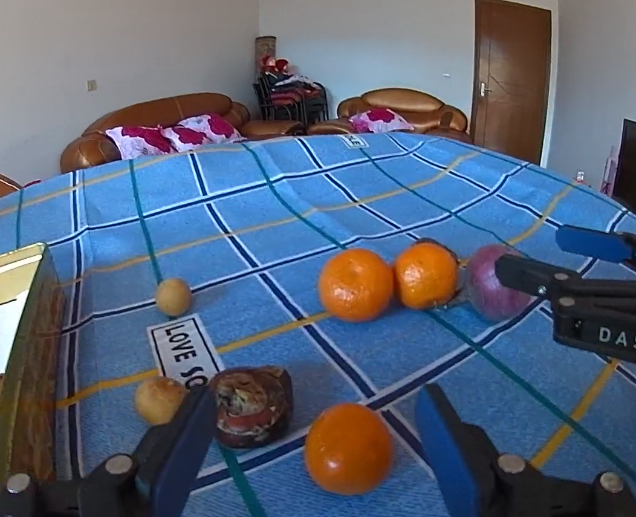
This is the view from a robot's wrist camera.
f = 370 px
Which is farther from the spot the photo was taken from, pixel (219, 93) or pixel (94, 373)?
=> pixel (219, 93)
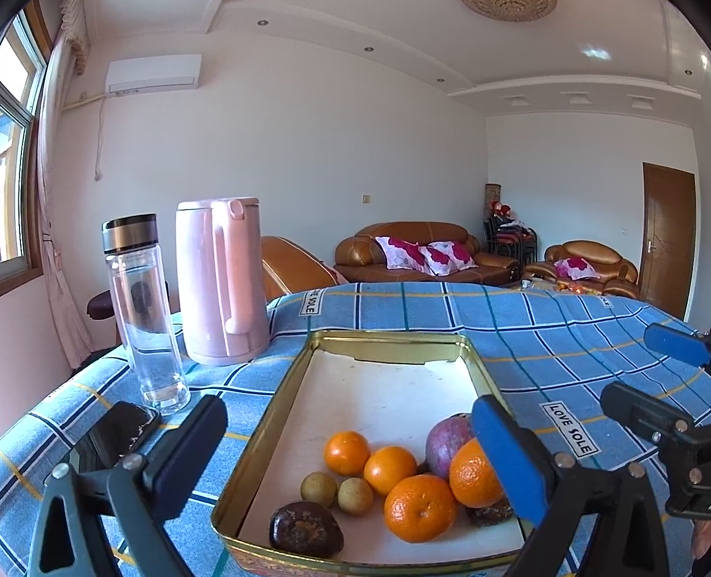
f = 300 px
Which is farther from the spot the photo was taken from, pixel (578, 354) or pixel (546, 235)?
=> pixel (546, 235)
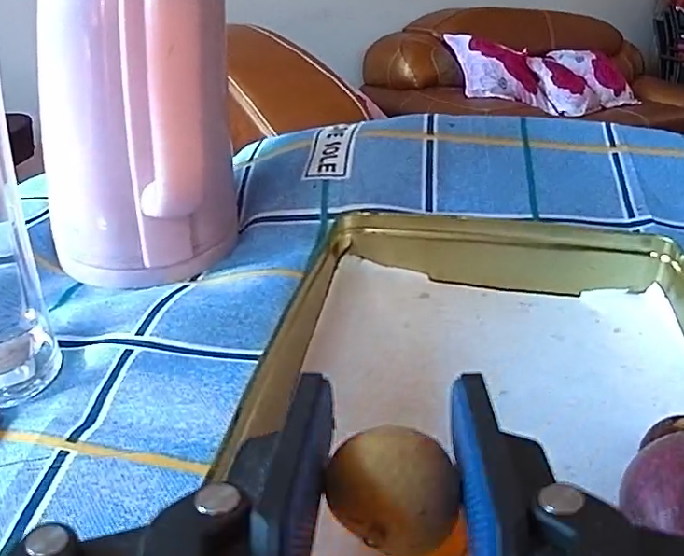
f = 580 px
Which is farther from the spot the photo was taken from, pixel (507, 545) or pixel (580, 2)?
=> pixel (580, 2)
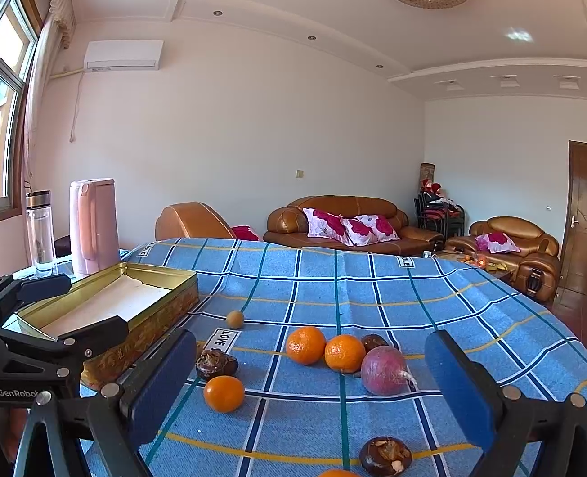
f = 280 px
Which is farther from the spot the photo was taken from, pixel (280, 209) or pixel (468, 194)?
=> pixel (468, 194)
